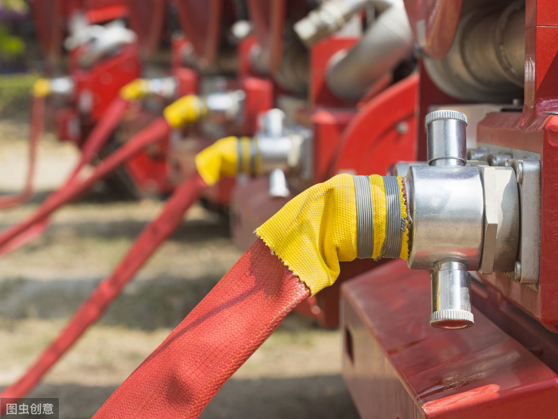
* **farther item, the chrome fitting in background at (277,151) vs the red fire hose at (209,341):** chrome fitting in background
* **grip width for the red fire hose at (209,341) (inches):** 3
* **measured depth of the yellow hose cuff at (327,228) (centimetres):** 121
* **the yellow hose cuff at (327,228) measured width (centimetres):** 11
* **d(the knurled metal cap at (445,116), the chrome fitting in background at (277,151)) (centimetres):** 113
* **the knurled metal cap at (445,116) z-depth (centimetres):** 123
